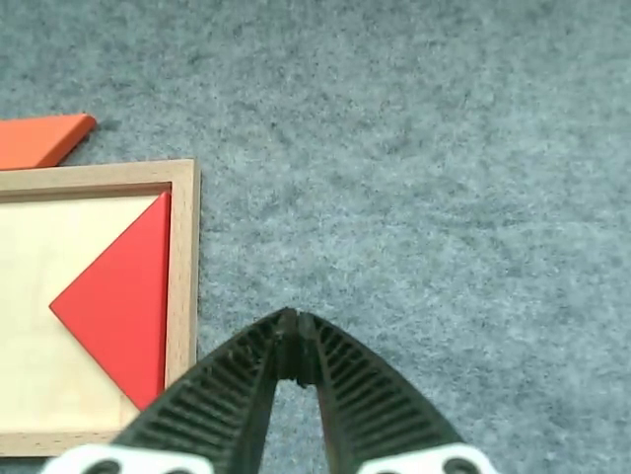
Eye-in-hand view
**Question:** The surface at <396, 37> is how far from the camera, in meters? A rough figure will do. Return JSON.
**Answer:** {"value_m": 0.21}

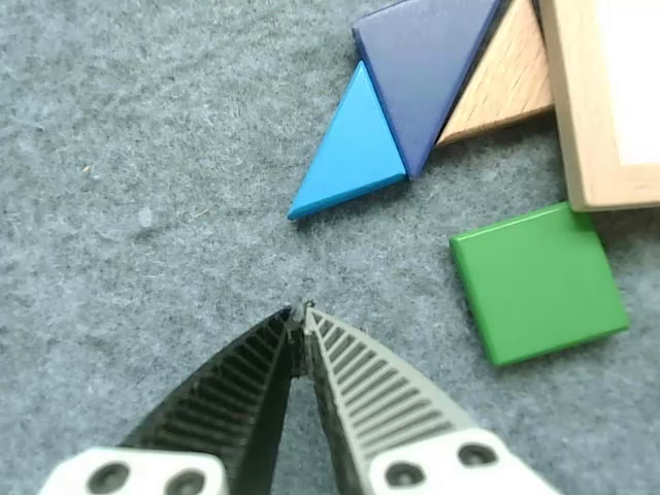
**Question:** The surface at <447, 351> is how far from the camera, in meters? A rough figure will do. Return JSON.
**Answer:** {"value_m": 0.13}

